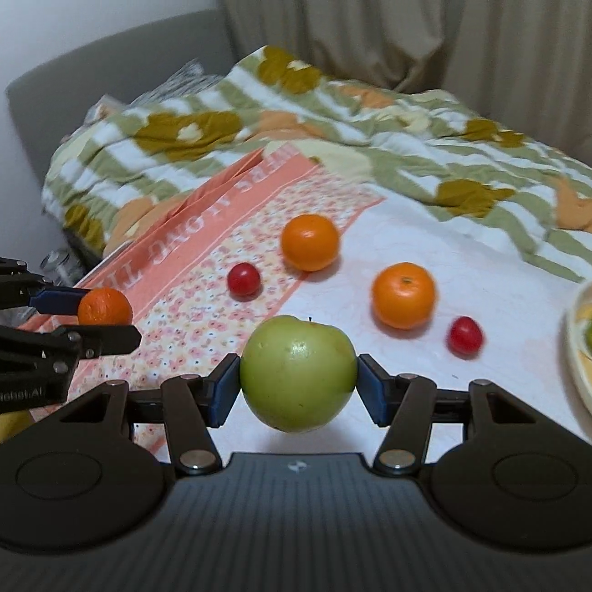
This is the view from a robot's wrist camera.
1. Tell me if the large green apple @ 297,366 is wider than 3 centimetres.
yes
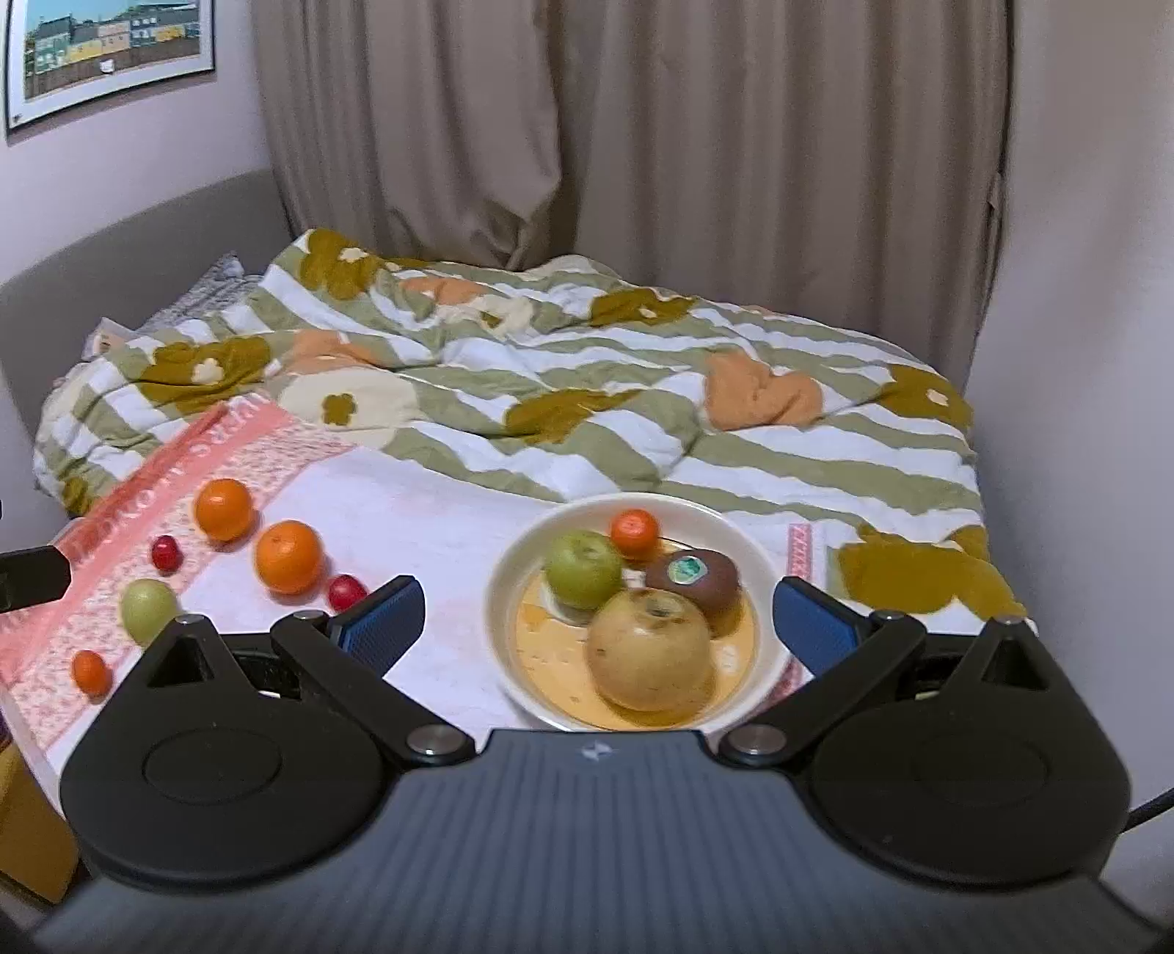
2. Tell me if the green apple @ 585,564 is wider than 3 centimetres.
yes
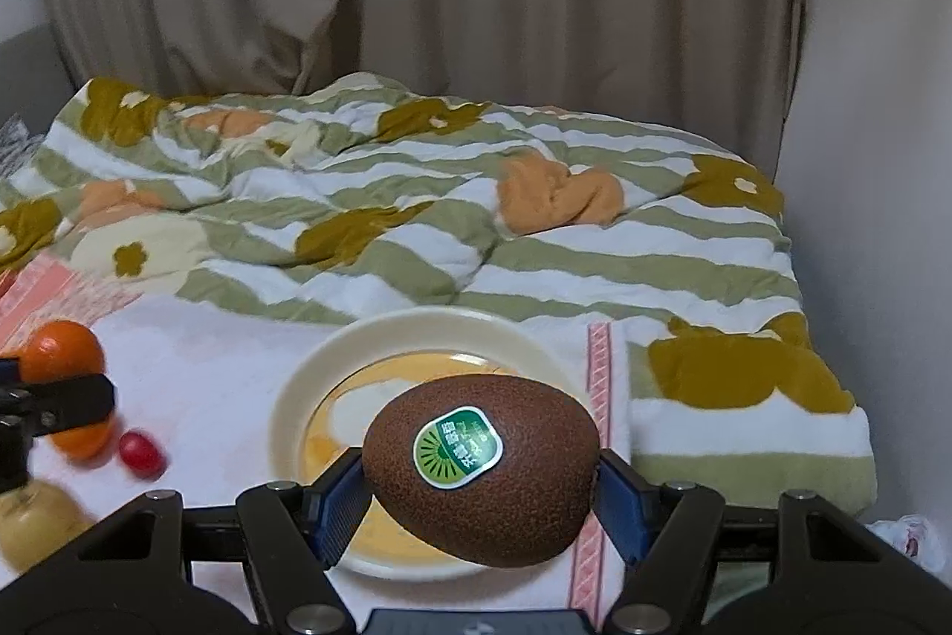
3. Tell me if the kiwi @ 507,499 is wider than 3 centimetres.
yes
